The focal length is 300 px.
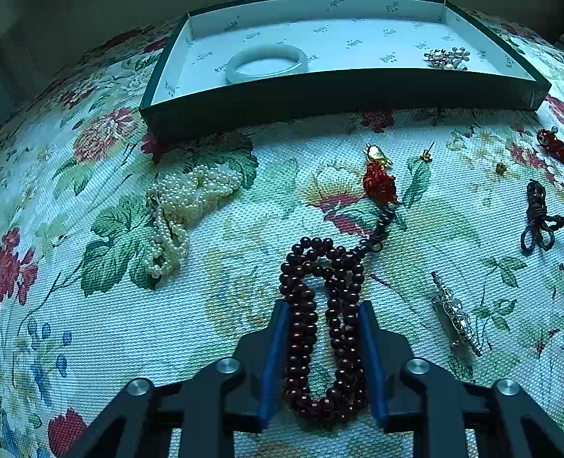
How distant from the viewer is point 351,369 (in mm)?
110

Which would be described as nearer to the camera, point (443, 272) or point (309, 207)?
point (443, 272)

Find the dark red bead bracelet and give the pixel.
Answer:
[322,326]

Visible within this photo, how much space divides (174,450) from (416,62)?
331 millimetres

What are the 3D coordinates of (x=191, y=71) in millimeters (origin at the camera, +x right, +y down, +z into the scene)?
(-89, -147, 246)

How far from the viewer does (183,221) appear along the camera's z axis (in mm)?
160

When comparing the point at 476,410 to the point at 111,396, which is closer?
the point at 476,410

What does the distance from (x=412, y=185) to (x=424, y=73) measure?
0.081 meters

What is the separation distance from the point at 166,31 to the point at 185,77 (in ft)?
0.830

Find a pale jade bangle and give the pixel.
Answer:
[269, 64]

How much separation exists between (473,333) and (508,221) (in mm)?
79

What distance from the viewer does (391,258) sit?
0.137 meters

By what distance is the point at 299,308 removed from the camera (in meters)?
0.127

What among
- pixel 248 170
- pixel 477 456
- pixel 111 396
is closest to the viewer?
pixel 477 456

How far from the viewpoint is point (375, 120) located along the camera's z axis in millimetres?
187

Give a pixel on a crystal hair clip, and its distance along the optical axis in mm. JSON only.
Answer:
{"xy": [456, 316], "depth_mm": 107}

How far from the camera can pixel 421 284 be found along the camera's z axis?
5.05 inches

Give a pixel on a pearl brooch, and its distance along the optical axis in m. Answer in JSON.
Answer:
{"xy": [446, 58], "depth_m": 0.209}

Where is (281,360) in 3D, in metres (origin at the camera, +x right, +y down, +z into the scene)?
(-0.001, 0.043, 0.092)

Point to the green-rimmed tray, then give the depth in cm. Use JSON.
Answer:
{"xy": [339, 93], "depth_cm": 17.7}

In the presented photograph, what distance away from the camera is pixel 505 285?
0.395 ft

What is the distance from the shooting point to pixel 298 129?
188 millimetres
